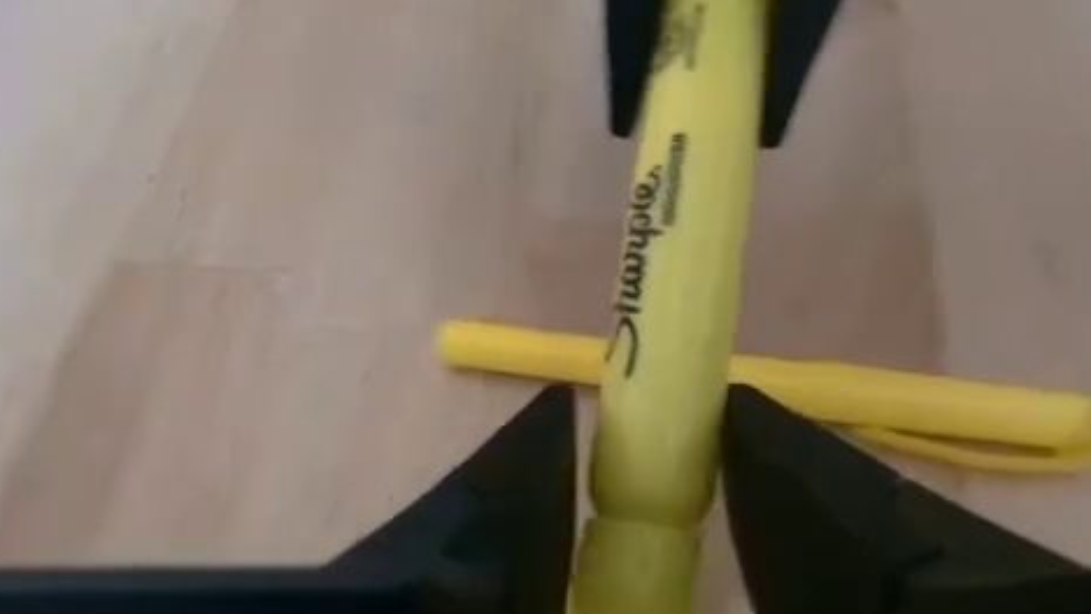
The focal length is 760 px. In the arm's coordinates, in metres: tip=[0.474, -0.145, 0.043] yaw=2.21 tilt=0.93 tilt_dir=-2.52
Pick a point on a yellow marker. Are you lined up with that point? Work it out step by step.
Yellow marker: at (1068, 433)
Where the gripper would land if it went straight down: (655, 425)
Gap right in the image ≈ 0.086 m
Gap up in the image ≈ 0.013 m
Image right, in the arm's axes = (cos(yaw), sin(yaw)) = (cos(2.21), sin(2.21)) = (-0.597, 0.803)
Image up, in the arm's axes = (-sin(yaw), cos(yaw)) = (-0.803, -0.597)
Move = gap right × image right + gap up × image up = 0.086 × (-0.597, 0.803) + 0.013 × (-0.803, -0.597) = (-0.062, 0.061) m
Target = tip + move = (0.474, -0.145) + (-0.062, 0.061) = (0.412, -0.084) m
Distance to move = √((-0.062)² + 0.061²) = 0.087 m
Lined up (within 0.02 m)? 0.087 ≥ 0.02, so no
